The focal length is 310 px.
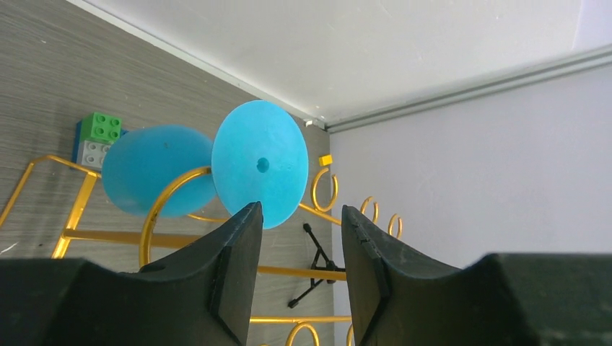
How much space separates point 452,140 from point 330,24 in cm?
43.3

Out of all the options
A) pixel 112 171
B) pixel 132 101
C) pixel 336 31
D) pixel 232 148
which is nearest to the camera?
pixel 232 148

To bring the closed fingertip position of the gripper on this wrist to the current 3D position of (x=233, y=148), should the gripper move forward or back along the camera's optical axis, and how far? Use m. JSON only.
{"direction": "forward", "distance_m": 0.020}

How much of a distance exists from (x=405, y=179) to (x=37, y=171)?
735 mm

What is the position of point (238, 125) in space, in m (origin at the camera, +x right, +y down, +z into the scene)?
(-0.037, -0.027, 0.172)

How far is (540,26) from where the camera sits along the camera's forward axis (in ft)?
1.755

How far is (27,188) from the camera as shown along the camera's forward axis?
359mm

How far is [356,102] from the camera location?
2.686 ft

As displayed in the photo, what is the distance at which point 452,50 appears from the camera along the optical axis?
597mm

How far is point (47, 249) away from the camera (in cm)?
36.6

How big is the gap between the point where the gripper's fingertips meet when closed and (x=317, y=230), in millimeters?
685

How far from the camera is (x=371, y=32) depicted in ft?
1.784

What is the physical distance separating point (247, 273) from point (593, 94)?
80.1 centimetres

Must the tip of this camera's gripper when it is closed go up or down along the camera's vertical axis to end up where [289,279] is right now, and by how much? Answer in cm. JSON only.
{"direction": "down", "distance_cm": 22.0}

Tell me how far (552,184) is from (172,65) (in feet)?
2.535

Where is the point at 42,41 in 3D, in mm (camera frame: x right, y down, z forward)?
(-335, -168, 392)

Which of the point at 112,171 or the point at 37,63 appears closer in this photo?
the point at 112,171

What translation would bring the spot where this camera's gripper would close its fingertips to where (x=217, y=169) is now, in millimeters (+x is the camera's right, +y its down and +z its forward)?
(-42, -21, 12)

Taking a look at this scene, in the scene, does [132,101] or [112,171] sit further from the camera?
[132,101]

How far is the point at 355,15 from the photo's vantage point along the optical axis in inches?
19.83

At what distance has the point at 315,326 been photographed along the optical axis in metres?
0.758

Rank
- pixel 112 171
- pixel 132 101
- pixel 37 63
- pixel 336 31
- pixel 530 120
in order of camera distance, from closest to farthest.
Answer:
pixel 112 171 → pixel 37 63 → pixel 132 101 → pixel 336 31 → pixel 530 120

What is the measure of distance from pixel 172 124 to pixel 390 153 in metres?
0.562

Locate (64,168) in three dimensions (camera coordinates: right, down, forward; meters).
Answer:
(-0.305, -0.007, 0.390)

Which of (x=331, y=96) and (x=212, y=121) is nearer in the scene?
(x=212, y=121)

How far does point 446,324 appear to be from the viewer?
47 mm

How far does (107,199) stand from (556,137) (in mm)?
830
